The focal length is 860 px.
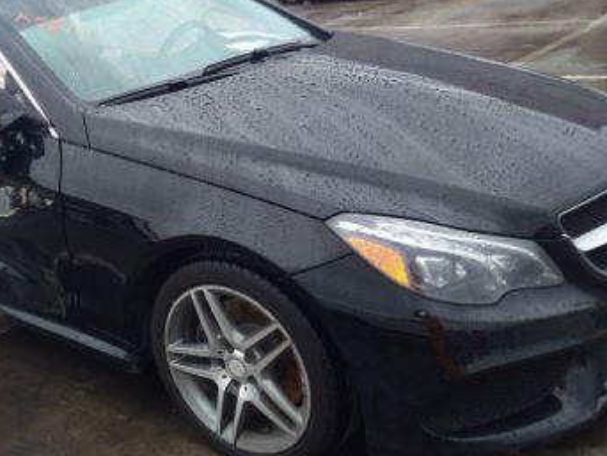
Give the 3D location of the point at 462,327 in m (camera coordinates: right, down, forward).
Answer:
(0.42, 0.27, 2.37)

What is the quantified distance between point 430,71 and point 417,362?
146cm

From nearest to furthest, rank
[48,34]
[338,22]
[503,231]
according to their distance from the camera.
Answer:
[503,231] < [48,34] < [338,22]

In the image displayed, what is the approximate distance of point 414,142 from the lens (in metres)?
2.75

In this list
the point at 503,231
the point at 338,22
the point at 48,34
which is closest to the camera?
the point at 503,231

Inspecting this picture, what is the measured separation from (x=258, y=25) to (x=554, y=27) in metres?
7.43

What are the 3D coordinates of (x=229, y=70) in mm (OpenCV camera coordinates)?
(-296, -635, 3442)

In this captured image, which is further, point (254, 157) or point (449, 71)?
point (449, 71)

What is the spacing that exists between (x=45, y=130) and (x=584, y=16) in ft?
31.1

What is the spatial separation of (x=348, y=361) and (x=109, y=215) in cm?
95

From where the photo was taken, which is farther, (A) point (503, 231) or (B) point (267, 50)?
(B) point (267, 50)

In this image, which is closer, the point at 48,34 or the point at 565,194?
the point at 565,194

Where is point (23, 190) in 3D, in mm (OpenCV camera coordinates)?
(-1024, -137, 3075)

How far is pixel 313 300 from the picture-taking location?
2476 millimetres

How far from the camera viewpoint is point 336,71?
135 inches

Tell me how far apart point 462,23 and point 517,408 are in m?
9.75

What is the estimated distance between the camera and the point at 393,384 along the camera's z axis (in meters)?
2.47

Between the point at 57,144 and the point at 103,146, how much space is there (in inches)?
8.5

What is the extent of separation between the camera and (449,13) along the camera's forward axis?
42.1 ft

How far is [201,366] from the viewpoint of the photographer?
290cm

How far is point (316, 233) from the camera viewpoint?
248 cm

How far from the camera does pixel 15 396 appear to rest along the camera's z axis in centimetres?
342

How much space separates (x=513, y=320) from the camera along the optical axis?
2394mm
